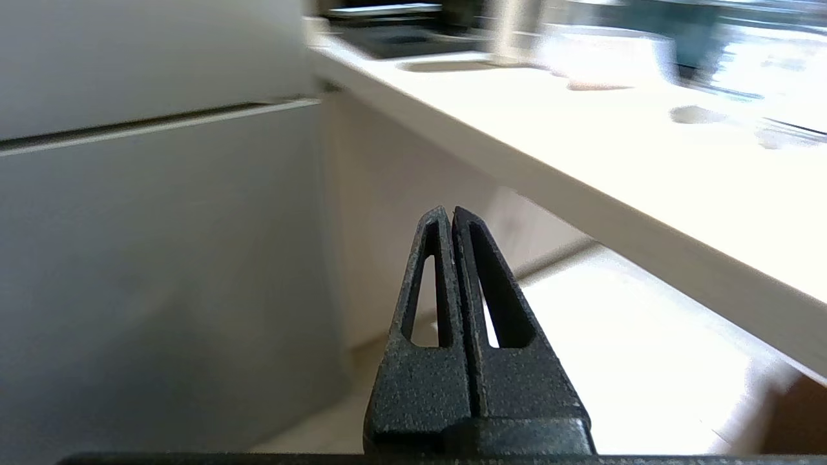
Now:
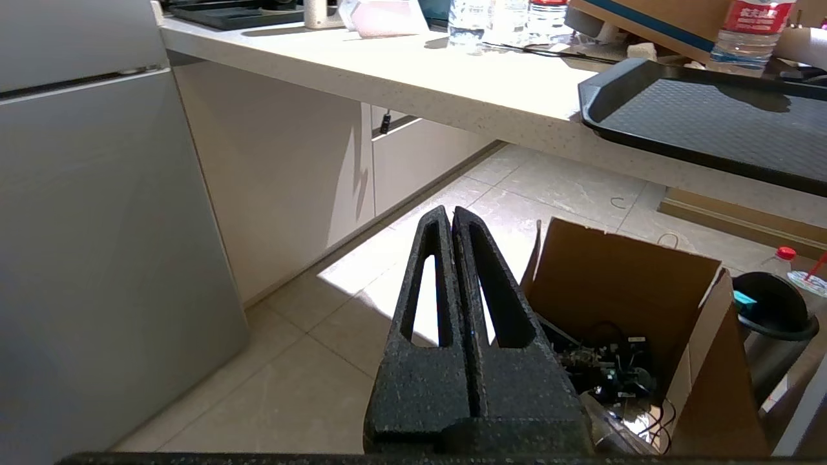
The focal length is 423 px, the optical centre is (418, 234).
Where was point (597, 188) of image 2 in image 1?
hidden
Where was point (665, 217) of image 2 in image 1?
hidden
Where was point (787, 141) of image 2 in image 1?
out of view
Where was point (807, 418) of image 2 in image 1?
out of view
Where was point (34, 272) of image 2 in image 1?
out of view
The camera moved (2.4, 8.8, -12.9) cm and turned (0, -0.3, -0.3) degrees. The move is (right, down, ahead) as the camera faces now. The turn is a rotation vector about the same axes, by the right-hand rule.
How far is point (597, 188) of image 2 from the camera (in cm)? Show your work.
Match in image 1: hidden, so can't triangulate
Estimated depth ≈ 204.5 cm
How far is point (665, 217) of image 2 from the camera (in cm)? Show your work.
Match in image 1: hidden, so can't triangulate
Estimated depth ≈ 184.4 cm
